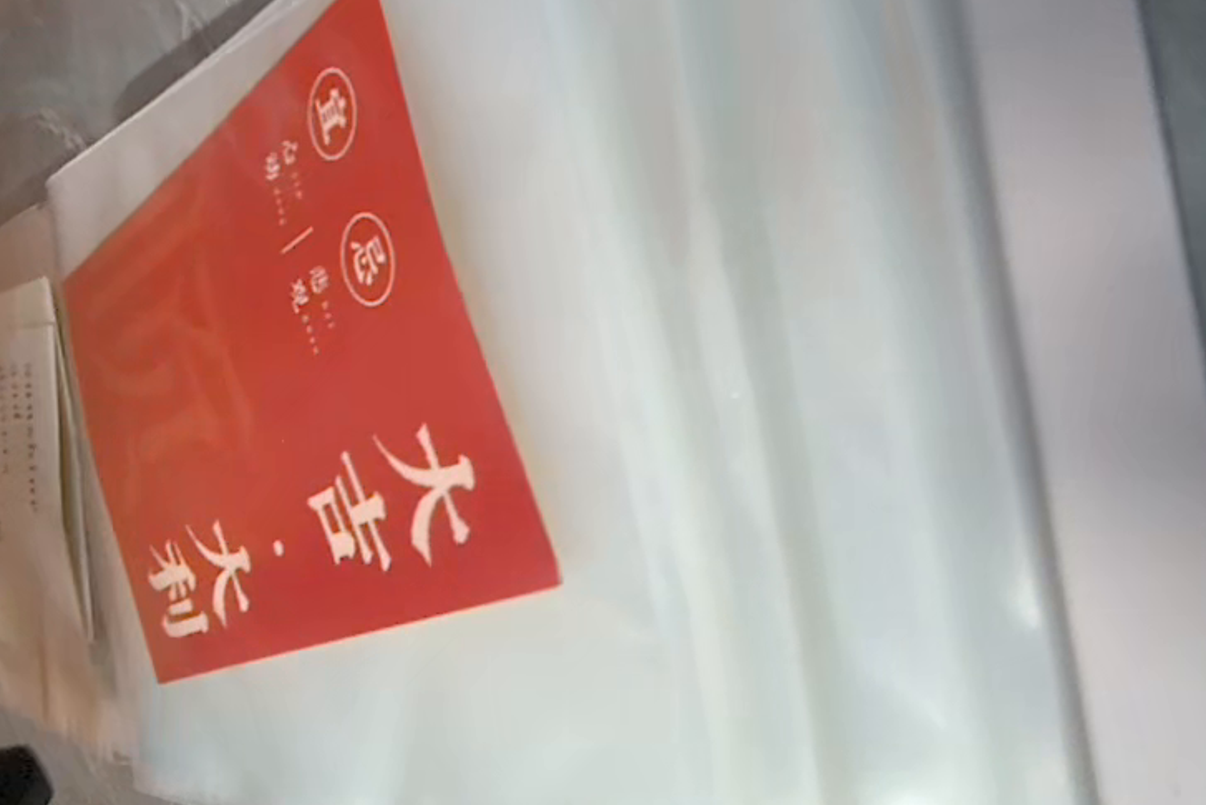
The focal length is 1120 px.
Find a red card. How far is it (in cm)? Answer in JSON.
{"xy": [316, 488], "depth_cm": 20.5}
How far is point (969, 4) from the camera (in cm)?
12.1
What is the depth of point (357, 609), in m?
0.201
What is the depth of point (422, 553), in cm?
18.5
